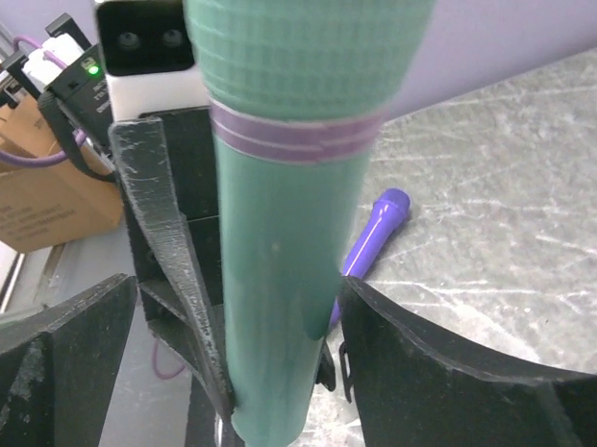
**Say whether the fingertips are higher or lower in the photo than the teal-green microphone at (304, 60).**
Lower

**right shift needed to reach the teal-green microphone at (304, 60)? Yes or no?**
Yes

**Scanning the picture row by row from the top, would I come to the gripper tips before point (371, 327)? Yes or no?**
Yes

